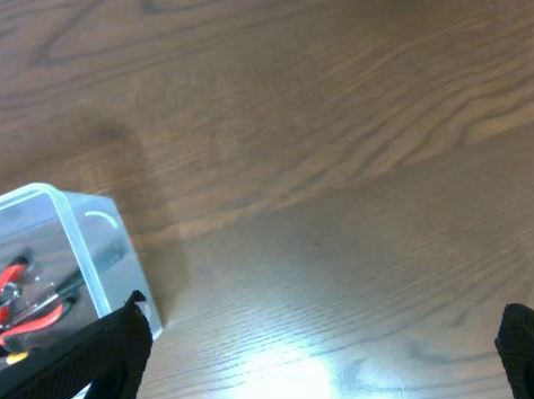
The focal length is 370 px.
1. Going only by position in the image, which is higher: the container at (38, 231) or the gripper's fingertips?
In the image, the container at (38, 231) appears higher than the gripper's fingertips.
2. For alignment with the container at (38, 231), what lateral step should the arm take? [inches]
For the container at (38, 231): 12.4in to the left.
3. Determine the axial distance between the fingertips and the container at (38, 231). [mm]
278mm forward.
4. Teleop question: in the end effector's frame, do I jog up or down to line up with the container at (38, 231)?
It's down.
